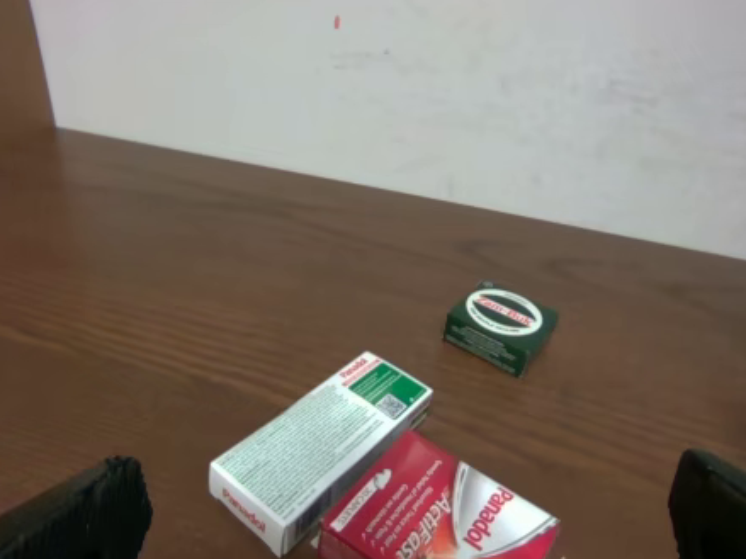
**What vertical offset, in the gripper frame, lies between the red box at pixel 439,524 and the gripper's approach axis?**
0.130m down in the tool frame.

**Please report the distance between the lens and the red box at pixel 439,524.**
The depth is 0.244m.

**Quick one: lateral offset from the jaws to the dark green box at pixel 503,327?**
0.074m right, approximately.

**How much further along its pointing direction must the tool tip go to reach the level of the dark green box at pixel 503,327?**
I'd say 0.261m.

